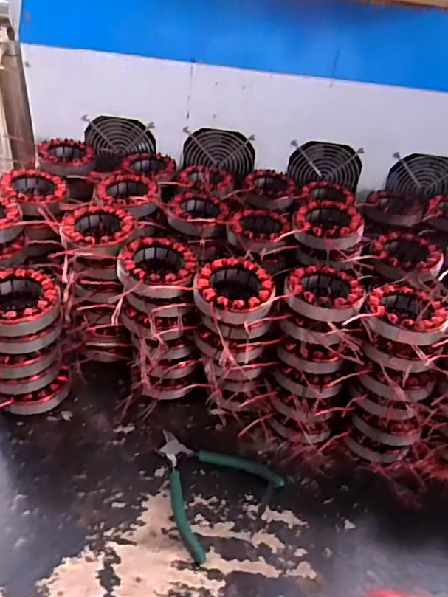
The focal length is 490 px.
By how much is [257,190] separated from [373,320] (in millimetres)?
299

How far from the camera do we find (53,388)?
588 millimetres

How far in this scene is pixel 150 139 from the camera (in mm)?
774

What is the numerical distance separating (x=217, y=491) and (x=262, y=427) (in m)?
0.089

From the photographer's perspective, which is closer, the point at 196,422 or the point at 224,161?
the point at 196,422

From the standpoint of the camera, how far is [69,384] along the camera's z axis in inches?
24.46

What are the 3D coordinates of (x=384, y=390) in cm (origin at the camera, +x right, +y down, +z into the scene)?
(16.8, 9.5, 51.4)

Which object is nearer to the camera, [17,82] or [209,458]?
[209,458]

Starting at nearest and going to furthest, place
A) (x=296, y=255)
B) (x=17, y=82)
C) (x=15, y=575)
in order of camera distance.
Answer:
1. (x=15, y=575)
2. (x=296, y=255)
3. (x=17, y=82)

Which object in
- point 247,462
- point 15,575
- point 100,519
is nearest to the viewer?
point 15,575

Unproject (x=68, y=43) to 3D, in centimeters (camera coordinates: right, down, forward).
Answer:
(-22.6, -37.0, 71.3)

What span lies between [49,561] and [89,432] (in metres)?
0.150

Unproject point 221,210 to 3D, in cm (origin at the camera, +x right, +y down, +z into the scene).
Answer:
(-0.4, -12.3, 68.5)

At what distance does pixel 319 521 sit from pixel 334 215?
0.368m

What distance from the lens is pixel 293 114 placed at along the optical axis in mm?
728

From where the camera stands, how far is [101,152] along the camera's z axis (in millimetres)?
789

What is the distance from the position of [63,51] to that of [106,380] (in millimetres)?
474

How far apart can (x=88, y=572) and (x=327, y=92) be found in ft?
2.203

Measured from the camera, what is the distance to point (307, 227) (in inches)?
23.42

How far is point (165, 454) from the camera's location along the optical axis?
554 mm

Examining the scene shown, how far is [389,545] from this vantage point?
1.645ft

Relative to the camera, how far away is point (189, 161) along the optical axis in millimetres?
788
